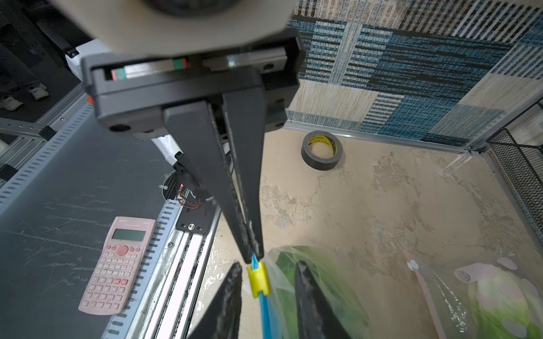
**Question:** How much jaw opening does the tape roll at pixel (323,164) require?
**Answer:** 10.5 cm

**Question:** What would you say the width of the calculator at pixel (108,288) is?
**Answer:** 7.9 cm

**Question:** which is nearer, the tape roll at pixel (323,164) or the calculator at pixel (108,288)
**Answer:** The calculator is closest.

